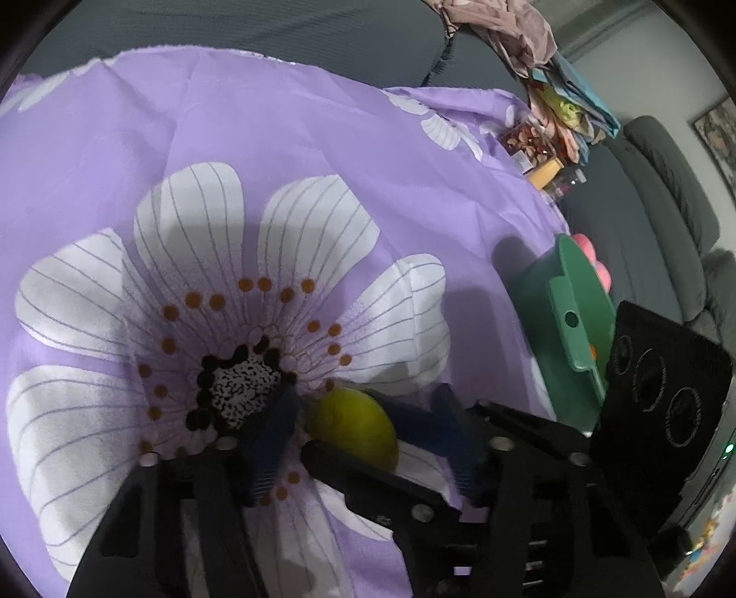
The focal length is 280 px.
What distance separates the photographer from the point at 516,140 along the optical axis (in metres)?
0.455

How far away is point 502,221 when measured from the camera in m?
0.282

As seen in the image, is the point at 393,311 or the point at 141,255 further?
the point at 393,311

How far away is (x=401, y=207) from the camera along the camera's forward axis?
0.676 ft

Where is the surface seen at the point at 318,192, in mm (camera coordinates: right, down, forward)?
(-28, -71, 151)

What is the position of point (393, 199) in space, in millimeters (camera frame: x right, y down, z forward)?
(21, -90, 206)

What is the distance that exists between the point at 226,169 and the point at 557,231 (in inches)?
28.46

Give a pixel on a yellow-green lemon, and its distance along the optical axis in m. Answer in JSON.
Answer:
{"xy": [354, 428], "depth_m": 0.102}

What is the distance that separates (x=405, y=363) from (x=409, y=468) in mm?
59

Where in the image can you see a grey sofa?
(667,207)

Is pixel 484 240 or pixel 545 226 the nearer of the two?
pixel 484 240

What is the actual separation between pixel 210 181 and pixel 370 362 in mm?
126

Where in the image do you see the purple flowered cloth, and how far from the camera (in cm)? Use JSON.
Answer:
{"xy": [322, 138], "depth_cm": 19.5}

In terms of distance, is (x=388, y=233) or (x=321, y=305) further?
(x=388, y=233)

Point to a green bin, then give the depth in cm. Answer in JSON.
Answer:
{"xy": [575, 322], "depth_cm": 15.3}

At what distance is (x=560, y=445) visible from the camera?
82mm

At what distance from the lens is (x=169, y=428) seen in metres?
0.079

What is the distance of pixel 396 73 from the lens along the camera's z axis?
344 millimetres

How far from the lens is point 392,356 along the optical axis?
0.140 m

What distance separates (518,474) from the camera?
6.3 centimetres

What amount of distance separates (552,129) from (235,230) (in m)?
0.779
